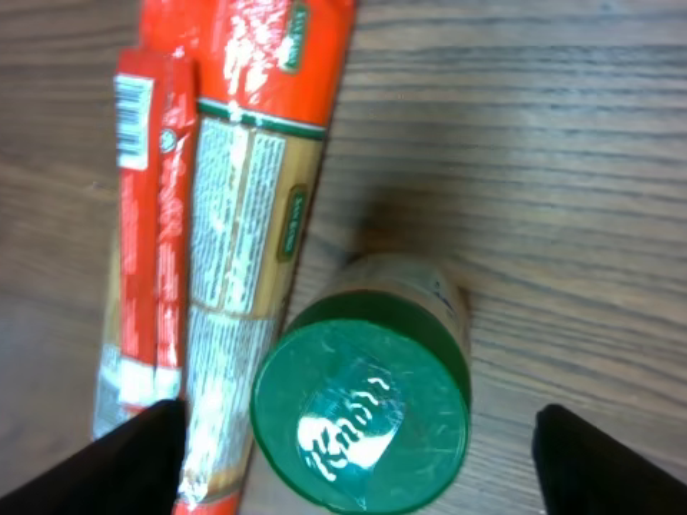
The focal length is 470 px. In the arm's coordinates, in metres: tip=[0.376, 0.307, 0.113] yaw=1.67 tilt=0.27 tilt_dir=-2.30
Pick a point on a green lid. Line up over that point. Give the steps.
Green lid: pixel (359, 405)
Where the gripper would land: (386, 354)
Offset right in the picture ~ -0.008 m
Offset up in the picture ~ -0.016 m
Picture right, in the arm's axes = (cos(yaw), sin(yaw)) = (cos(1.67), sin(1.67)) = (-0.099, 0.995)
Picture up, in the arm's axes = (-sin(yaw), cos(yaw)) = (-0.995, -0.099)
Move = offset right * picture right + offset up * picture up = -0.008 * (-0.099, 0.995) + (-0.016) * (-0.995, -0.099) = (0.017, -0.006) m
New position = tip + move = (0.376, 0.307) + (0.017, -0.006) = (0.393, 0.301) m
Distance to move = sqrt(0.017**2 + (-0.006)**2) = 0.018 m
Lined up to begin with (within 0.02 m)? 0.018 < 0.02, so yes
